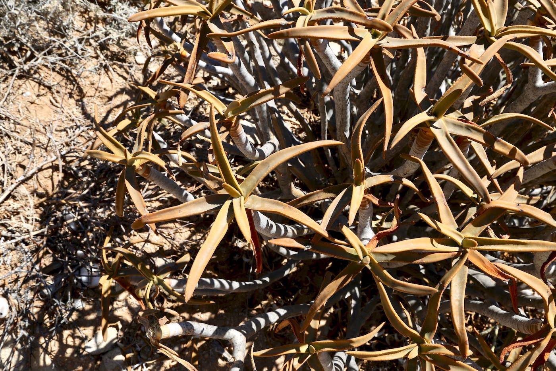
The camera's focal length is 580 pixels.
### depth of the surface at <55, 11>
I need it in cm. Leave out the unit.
132.1

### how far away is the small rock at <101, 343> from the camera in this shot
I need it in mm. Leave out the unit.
1119

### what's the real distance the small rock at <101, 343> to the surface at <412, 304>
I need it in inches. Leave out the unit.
23.7

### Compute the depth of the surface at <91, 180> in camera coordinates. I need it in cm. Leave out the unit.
122.8

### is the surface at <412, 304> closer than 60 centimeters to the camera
no

